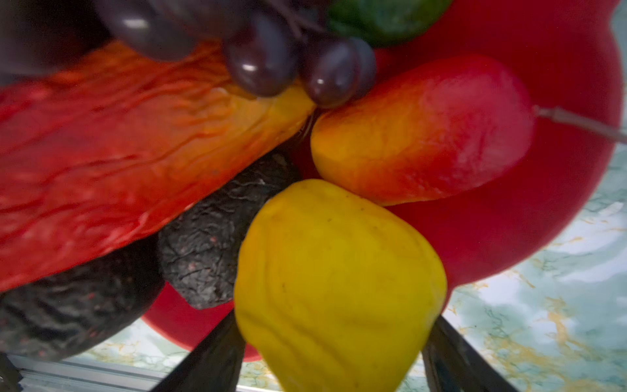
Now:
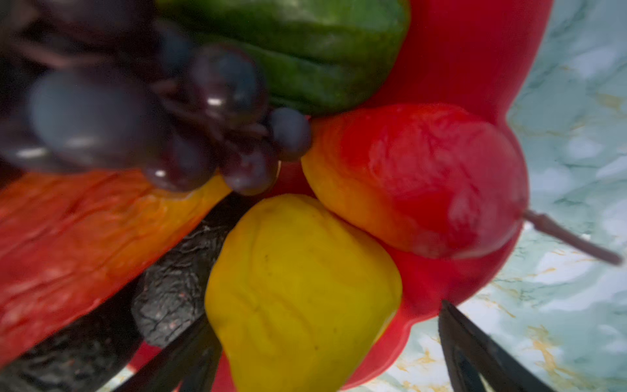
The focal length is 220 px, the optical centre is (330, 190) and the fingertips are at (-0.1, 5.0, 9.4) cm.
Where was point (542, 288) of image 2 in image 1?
[566, 258]
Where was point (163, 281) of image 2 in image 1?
[200, 218]
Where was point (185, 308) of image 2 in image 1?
[212, 255]
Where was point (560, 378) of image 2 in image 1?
[569, 349]
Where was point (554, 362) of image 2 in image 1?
[566, 334]
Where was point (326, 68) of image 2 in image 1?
out of view
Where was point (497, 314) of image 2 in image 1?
[517, 284]
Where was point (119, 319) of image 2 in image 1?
[142, 259]
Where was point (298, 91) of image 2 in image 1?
[354, 8]
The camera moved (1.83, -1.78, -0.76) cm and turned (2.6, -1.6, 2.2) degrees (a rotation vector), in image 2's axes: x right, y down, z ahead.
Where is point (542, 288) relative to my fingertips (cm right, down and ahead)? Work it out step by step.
In image 1: (566, 258)
Lens distortion: small
Corrected for the turn = (566, 258) rotated by (-2.6, 1.6, -2.2) degrees = (586, 262)
Parallax in x = 586 − 542 = 44 px
Pixels from centre = 586 − 330 = 256 px
Depth = (focal length × move right − pixels from centre × move ahead) ÷ parallax = (220 × 1.83 − 256 × (-0.76)) ÷ 44 = (402.6 − (-194.56)) ÷ 44 = 597.16 ÷ 44 = 13.6 cm
Right of the camera ≈ 13.1 cm
Down from the camera ≈ 5.7 cm
Offset = (right, down, depth) − fingertips = (13.1, 5.7, 13.6) − (-0.1, 5.0, 9.4) = (13.2, 0.7, 4.2) cm
Between the fingers? no
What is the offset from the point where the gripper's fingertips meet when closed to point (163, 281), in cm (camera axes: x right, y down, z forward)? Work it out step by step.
In image 1: (200, 218)
Lens distortion: small, but non-square pixels can throw off triangulation
Depth ≈ 9.7 cm
Right of the camera ≈ -7.5 cm
Down from the camera ≈ 3.8 cm
Offset = (right, down, depth) − fingertips = (-7.5, 3.8, 9.7) − (-0.1, 5.0, 9.4) = (-7.4, -1.2, 0.3) cm
Between the fingers? no
